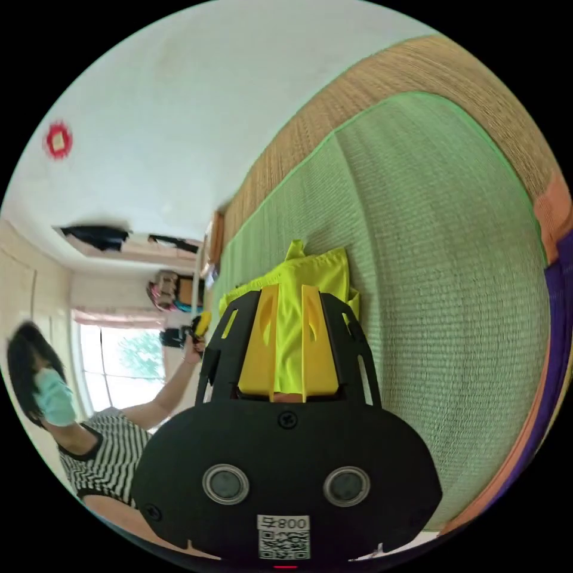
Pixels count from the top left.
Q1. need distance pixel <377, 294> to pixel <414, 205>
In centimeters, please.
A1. 13.3 cm

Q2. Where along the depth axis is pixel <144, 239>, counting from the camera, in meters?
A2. 1.373 m

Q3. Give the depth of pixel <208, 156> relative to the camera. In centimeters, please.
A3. 57.1 cm

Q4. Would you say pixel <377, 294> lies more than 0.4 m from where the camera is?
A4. No

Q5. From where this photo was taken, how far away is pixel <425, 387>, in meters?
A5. 0.141 m

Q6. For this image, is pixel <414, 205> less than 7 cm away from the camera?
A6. No

